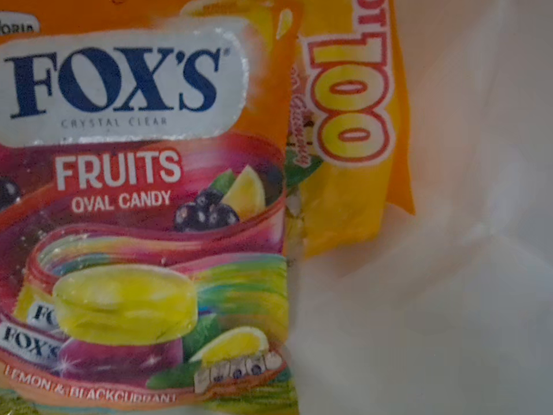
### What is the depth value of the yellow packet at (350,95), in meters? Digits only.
0.173

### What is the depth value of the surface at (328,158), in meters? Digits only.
0.178

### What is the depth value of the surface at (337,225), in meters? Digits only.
0.188

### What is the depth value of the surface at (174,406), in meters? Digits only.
0.161

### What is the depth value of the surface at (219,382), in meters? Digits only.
0.152

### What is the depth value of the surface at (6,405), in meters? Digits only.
0.127

